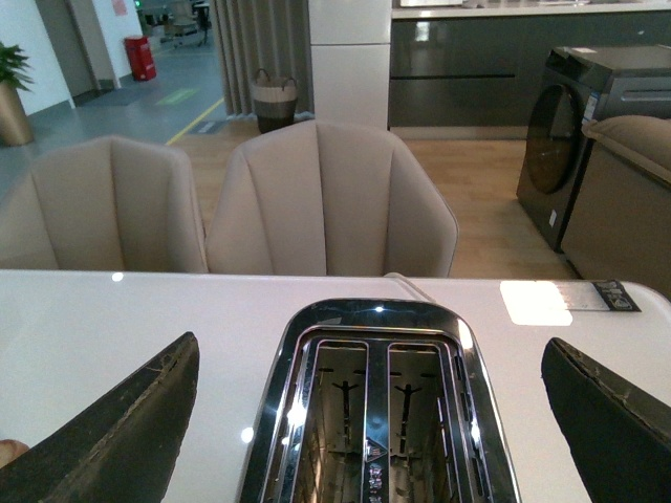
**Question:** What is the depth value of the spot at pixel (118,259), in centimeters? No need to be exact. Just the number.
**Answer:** 88

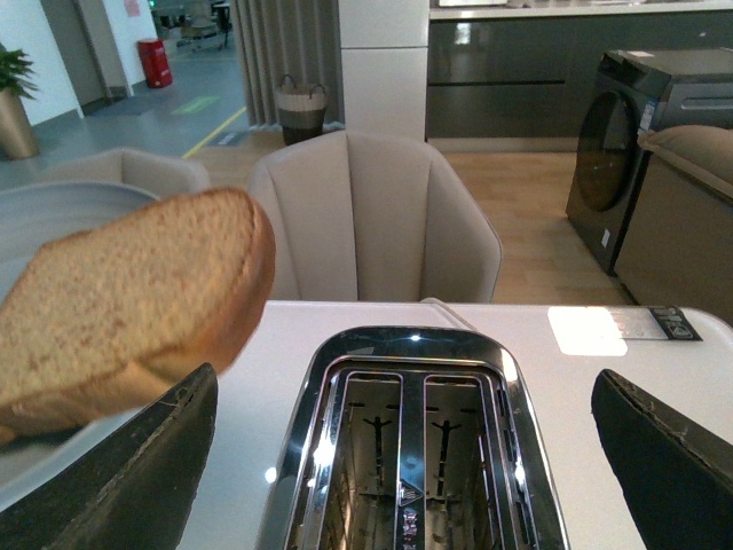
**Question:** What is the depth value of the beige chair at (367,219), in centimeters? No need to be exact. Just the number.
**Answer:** 88

